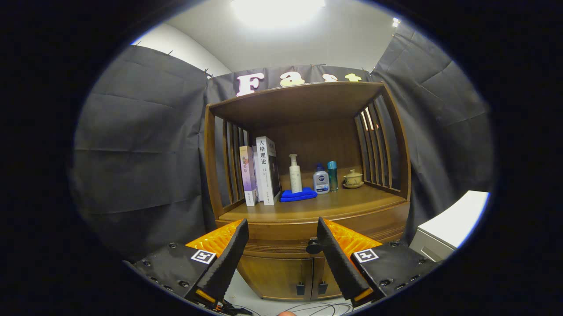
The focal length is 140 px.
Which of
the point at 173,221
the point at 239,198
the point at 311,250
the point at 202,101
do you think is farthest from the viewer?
the point at 202,101

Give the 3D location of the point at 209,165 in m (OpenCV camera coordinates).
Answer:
(-0.209, 0.006, 0.364)

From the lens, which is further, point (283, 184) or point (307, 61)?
point (307, 61)

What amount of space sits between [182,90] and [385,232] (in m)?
1.564

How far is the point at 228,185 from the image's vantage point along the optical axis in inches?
18.22

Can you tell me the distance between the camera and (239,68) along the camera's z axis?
5.526 feet

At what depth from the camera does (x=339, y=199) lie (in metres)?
0.435

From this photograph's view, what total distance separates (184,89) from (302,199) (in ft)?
4.328

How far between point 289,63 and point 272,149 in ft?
6.190

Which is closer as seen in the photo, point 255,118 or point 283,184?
point 255,118

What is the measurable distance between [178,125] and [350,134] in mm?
1106

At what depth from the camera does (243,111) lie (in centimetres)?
45.3

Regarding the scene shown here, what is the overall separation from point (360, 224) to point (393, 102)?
386 millimetres

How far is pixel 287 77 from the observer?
116.2cm

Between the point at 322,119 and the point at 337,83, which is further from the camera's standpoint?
the point at 322,119

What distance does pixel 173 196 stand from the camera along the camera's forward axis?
2.175 ft

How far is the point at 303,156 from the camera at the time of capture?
665 mm

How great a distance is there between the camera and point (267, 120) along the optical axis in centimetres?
57.4

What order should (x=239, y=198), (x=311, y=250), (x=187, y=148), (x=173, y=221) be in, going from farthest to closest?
(x=187, y=148), (x=173, y=221), (x=239, y=198), (x=311, y=250)

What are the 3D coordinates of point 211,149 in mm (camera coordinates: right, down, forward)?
(-211, -46, 379)

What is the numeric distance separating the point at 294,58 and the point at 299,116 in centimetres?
186.0

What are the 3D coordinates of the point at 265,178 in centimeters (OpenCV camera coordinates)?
(-6.3, 5.9, 48.5)

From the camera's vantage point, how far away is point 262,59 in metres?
1.635
